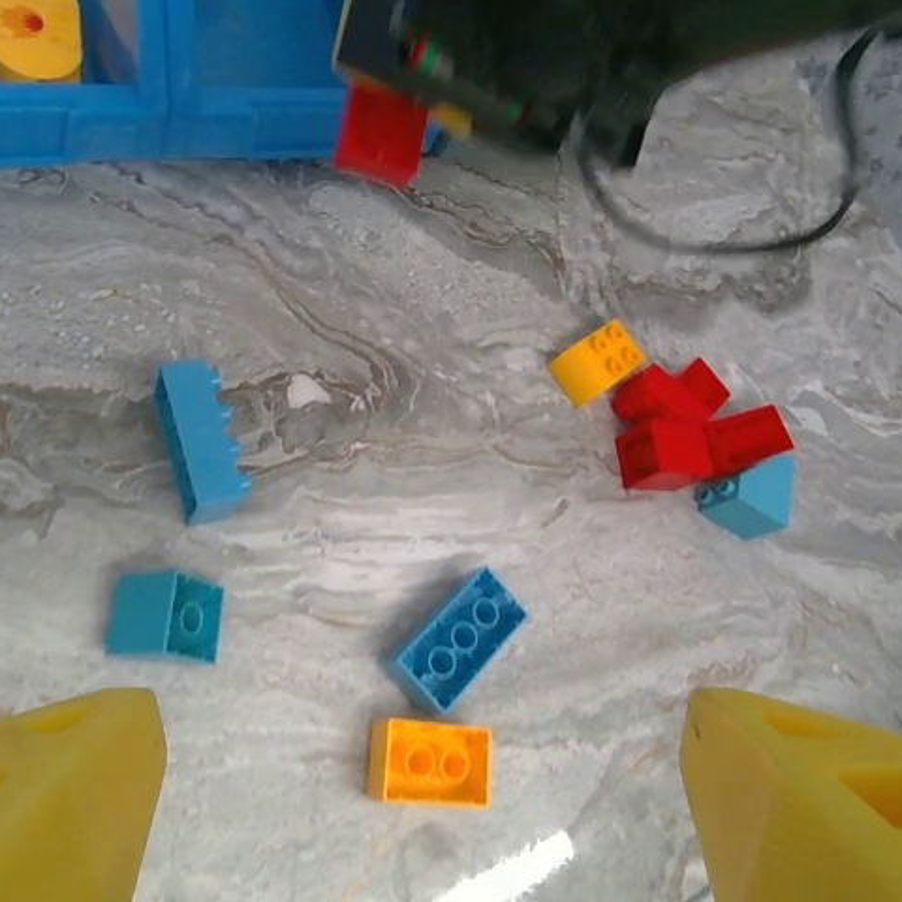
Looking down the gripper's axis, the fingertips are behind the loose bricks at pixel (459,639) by 0.199 metres.
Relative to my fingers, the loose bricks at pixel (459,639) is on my right.
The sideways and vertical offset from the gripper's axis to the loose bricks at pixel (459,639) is 0.018 metres right and 0.151 metres down.
